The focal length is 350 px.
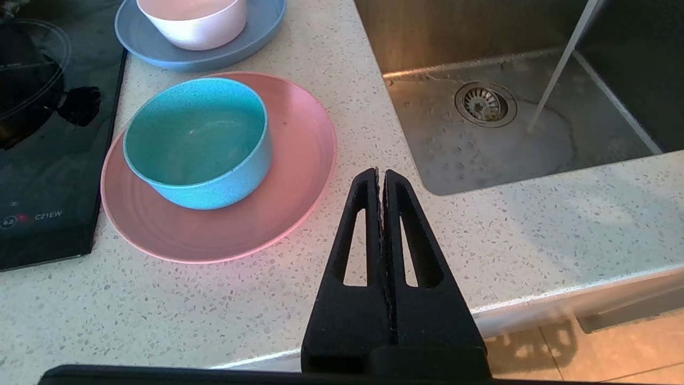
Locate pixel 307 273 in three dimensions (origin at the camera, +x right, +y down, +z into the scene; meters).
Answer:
(-0.028, 0.061, 0.278)

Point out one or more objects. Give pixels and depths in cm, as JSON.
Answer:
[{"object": "pink plate", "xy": [300, 176], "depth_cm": 31.7}]

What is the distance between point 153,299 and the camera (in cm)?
27.0

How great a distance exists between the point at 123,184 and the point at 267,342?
19.0cm

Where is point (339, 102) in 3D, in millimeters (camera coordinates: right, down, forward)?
(-3, -100, 371)

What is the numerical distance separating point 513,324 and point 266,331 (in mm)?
231

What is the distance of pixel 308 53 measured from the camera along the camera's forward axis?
41.2 centimetres

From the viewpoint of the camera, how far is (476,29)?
652 mm

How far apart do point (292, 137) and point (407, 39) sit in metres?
0.419

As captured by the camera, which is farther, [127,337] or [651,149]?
[651,149]

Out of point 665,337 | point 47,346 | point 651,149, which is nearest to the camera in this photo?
point 47,346

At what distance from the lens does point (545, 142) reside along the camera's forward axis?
0.631 meters

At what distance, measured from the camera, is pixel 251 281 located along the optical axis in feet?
0.902

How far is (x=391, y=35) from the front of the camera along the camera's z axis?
62.9 cm

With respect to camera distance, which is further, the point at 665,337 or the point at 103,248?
the point at 665,337

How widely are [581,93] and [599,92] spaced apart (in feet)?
0.117

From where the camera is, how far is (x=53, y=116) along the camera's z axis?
1.187 ft

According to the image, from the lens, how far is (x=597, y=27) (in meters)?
0.683
